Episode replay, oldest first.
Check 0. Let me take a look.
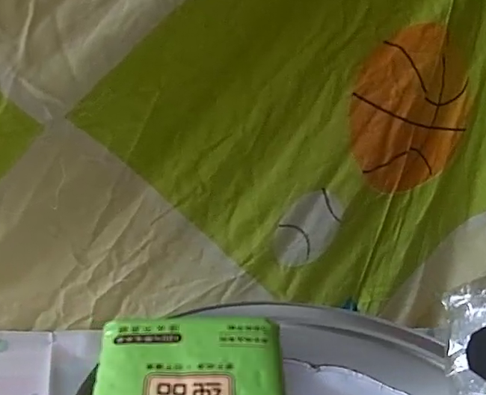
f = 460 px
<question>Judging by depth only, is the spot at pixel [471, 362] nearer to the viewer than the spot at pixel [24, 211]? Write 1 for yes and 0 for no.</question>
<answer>1</answer>
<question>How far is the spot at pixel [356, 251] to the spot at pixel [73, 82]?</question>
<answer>I'd say 279 mm.</answer>
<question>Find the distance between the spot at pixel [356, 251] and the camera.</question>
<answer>Looks like 412 mm.</answer>
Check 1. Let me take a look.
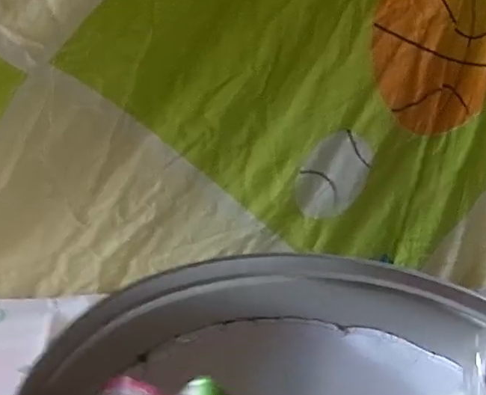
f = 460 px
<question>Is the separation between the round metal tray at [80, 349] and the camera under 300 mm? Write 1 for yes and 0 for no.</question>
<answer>1</answer>
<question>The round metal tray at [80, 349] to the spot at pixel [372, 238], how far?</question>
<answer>I'd say 267 mm.</answer>
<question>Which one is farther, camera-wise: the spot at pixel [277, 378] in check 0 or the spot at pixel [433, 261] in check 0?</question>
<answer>The spot at pixel [433, 261] in check 0, by depth.</answer>
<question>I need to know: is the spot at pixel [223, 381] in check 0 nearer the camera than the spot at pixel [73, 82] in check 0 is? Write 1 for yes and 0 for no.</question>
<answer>1</answer>
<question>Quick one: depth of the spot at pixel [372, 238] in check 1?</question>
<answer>374 mm or so.</answer>
